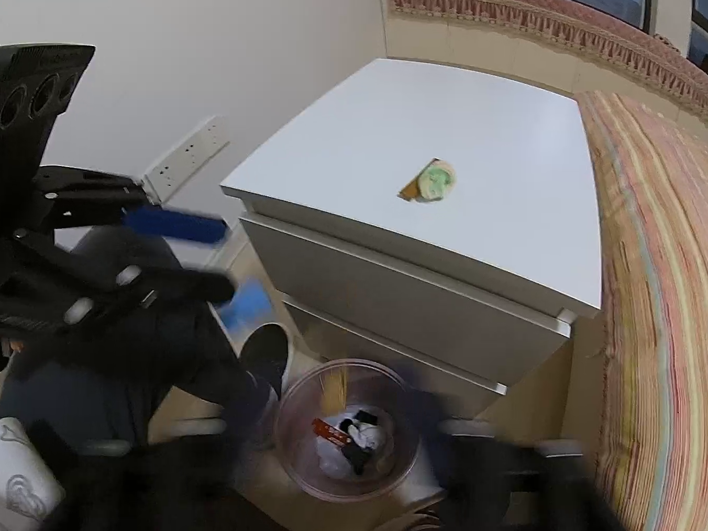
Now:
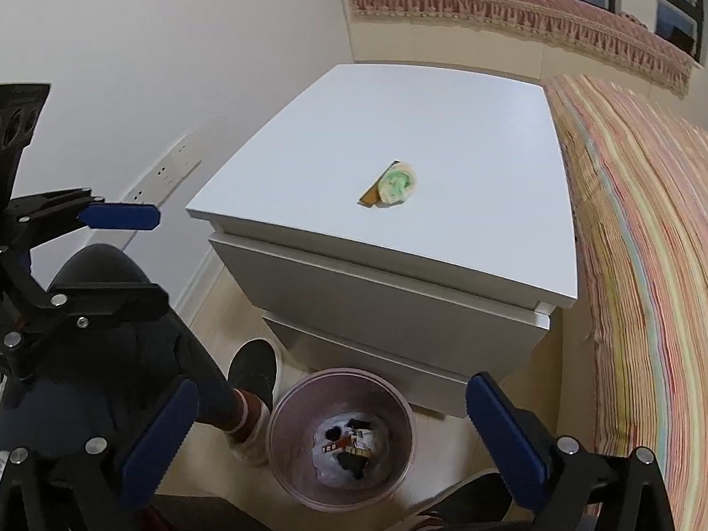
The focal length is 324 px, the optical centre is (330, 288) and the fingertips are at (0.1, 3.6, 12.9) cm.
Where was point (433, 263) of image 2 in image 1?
[464, 260]
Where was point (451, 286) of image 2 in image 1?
[478, 285]
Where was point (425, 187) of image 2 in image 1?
[463, 187]
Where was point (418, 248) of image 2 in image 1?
[451, 244]
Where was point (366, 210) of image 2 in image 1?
[406, 203]
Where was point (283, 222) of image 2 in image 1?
[319, 206]
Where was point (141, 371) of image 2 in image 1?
[158, 350]
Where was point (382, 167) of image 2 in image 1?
[422, 164]
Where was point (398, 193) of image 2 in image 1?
[438, 190]
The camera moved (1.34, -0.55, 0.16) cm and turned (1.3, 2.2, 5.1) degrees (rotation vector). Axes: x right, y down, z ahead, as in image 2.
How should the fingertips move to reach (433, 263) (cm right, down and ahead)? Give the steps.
In image 1: (464, 260)
Lens distortion: too large to triangulate
Depth ≈ 21.1 cm
Right of the camera ≈ 7.0 cm
Down from the camera ≈ -1.7 cm
From the fingertips = (right, down, depth) − fingertips = (7.0, -1.7, 21.1) − (0.1, 3.6, 12.9) = (6.9, -5.3, 8.2) cm
Would closing now pinch that exact spot? no
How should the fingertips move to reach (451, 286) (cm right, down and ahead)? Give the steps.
In image 1: (478, 285)
Lens distortion: too large to triangulate
Depth ≈ 23.6 cm
Right of the camera ≈ 9.2 cm
Down from the camera ≈ -0.1 cm
From the fingertips = (right, down, depth) − fingertips = (9.2, -0.1, 23.6) − (0.1, 3.6, 12.9) = (9.1, -3.7, 10.7) cm
Would closing now pinch that exact spot? no
